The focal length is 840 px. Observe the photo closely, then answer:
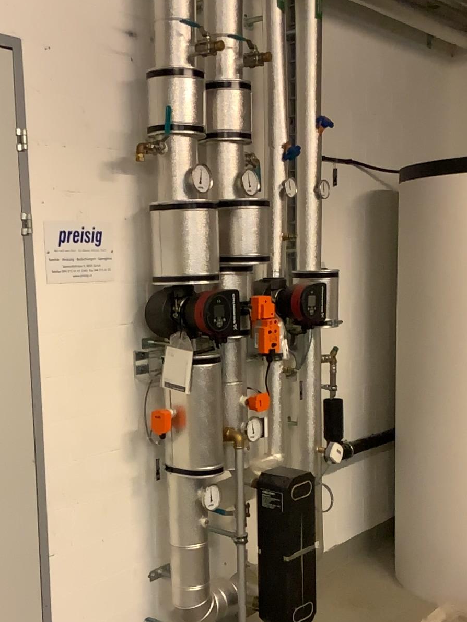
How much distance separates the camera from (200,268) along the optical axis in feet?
9.98

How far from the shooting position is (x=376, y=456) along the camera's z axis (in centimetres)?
431

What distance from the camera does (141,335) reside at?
9.84ft

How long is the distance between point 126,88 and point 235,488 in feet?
4.80

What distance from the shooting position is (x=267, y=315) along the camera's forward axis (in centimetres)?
307

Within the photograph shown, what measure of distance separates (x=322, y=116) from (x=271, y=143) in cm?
70

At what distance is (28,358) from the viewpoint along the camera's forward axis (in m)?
2.60

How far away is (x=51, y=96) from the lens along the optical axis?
2.67 m

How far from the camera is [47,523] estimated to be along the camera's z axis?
266cm

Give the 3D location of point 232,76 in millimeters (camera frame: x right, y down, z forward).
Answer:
(-6, -838, 3067)

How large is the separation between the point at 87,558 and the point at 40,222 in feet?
3.84

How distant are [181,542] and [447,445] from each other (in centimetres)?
126

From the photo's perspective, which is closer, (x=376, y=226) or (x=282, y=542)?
(x=282, y=542)

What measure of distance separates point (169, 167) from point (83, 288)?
51 cm

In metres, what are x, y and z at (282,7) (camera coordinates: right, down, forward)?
(0.19, -1.17, 3.33)

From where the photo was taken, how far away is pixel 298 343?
3.37m

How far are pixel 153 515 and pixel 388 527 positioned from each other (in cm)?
165

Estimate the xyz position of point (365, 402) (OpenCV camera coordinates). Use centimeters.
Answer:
(66, 45, 416)

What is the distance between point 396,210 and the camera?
155 inches
